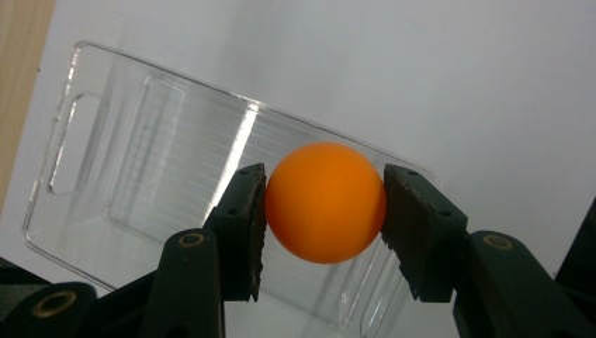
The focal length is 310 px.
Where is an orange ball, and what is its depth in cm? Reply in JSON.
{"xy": [324, 203], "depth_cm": 7.9}
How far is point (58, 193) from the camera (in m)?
0.325
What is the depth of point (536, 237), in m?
0.237
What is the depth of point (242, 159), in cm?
27.9
